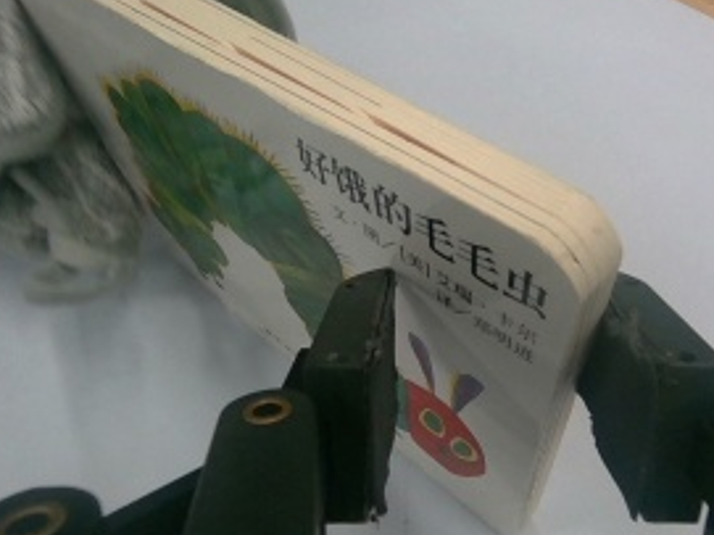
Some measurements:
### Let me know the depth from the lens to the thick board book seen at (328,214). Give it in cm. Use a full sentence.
The thick board book seen at (328,214) appears at a camera distance of 9.8 cm.

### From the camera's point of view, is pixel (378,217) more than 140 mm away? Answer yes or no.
No.

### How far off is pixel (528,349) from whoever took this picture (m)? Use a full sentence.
Along the camera's viewing axis, pixel (528,349) is 0.081 m out.

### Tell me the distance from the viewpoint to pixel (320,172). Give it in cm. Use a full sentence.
From where the picture was taken, pixel (320,172) is about 9.0 cm away.

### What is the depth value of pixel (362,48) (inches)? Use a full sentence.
From the viewpoint of this photo, pixel (362,48) is 13.7 in away.

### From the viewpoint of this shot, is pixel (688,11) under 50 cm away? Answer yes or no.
Yes.

